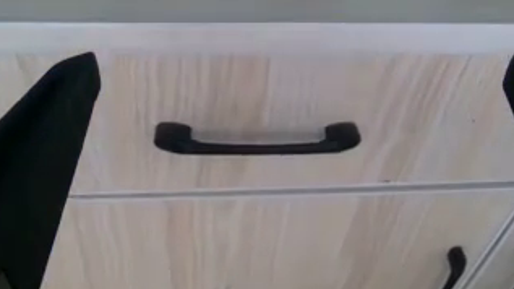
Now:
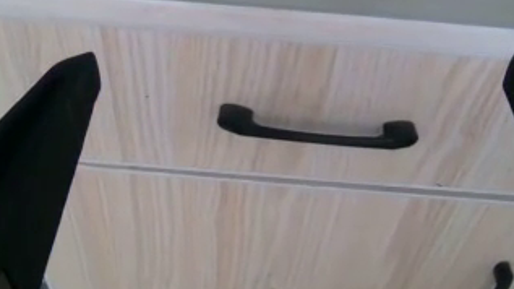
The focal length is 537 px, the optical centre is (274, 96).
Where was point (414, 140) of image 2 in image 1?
[357, 141]
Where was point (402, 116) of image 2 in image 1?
[343, 118]
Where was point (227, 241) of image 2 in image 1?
[180, 259]
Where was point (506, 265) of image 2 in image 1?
[459, 250]
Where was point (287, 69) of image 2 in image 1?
[222, 82]
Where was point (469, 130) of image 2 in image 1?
[410, 125]
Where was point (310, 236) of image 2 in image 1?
[264, 244]
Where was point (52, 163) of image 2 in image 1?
on the gripper
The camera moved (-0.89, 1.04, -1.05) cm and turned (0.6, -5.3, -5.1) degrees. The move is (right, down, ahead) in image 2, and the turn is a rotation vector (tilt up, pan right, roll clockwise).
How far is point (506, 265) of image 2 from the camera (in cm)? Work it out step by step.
Same point in image 1: (459, 250)
Lens distortion: small
With the camera's turn undone = (459, 250) rotated by (-0.6, 5.3, 5.1) degrees = (502, 281)
Shift in y = 281 - 265 = 16 px
Pixels from centre = 281 - 96 = 185 px
Depth = (focal length * move down - pixels from centre * move ahead) / shift = (537 * 1.04 - 185 * (-1.05)) / 16 = (558.48 - (-194.25)) / 16 = 752.73 / 16 = 47.0 cm
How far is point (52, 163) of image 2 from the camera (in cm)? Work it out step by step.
Same point in image 1: it moves with the camera, so can't triangulate
Depth by eye ≈ 10.3 cm
